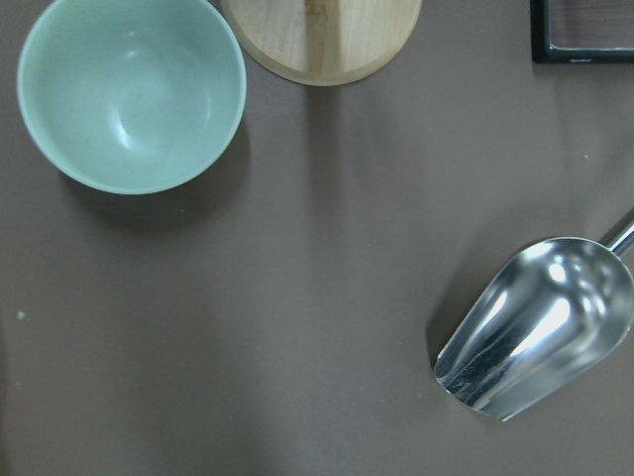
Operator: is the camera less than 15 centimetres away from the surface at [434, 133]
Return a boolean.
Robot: false
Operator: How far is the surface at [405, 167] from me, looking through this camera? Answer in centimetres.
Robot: about 34.7 centimetres
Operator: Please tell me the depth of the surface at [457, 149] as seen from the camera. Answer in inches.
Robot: about 13.8 inches
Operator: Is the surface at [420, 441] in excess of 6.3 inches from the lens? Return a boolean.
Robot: true
